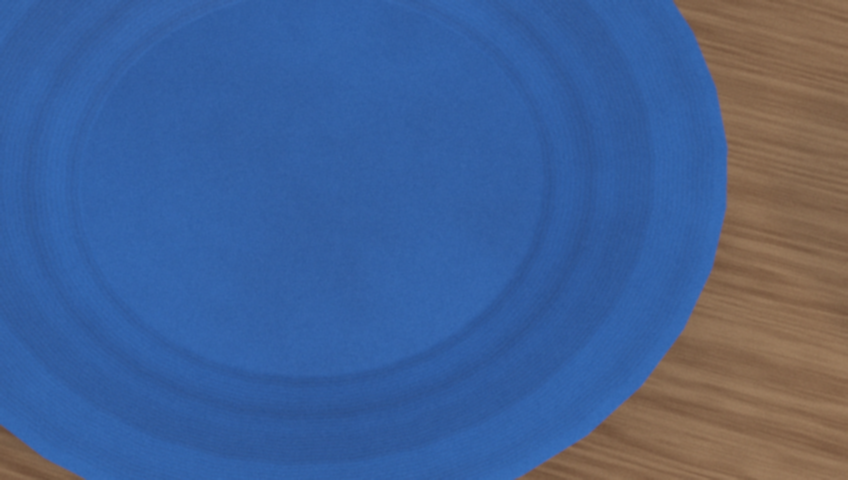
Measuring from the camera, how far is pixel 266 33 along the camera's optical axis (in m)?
0.397

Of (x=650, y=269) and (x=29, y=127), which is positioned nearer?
(x=650, y=269)

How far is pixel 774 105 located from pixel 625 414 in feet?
0.323

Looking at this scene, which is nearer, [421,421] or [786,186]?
[421,421]

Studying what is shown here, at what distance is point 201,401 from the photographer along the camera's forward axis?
337mm

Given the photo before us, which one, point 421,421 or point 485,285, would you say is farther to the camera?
point 485,285

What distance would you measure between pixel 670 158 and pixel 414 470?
3.98 inches

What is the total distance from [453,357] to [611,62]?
8.9 centimetres

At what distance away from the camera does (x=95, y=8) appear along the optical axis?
1.284 ft

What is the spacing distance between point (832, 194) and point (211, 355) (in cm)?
15.8

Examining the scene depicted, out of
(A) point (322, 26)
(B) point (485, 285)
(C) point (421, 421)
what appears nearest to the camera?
(C) point (421, 421)

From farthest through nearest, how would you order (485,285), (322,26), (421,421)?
(322,26) > (485,285) > (421,421)

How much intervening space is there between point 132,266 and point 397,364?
0.067 meters

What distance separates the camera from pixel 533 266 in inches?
14.25

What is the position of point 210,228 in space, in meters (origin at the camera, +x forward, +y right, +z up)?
(0.366, -0.051, 0.003)

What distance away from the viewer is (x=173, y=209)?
0.369m

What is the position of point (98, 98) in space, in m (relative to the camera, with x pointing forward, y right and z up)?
(0.384, -0.082, 0.036)

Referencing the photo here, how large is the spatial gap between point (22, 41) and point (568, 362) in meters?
0.158

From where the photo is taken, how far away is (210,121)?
38.2 centimetres

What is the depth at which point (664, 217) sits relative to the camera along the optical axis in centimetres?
35.7

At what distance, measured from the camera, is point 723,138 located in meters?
0.363

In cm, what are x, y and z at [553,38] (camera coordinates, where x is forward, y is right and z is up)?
(39.1, 3.3, 5.2)

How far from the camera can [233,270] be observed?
0.361 metres
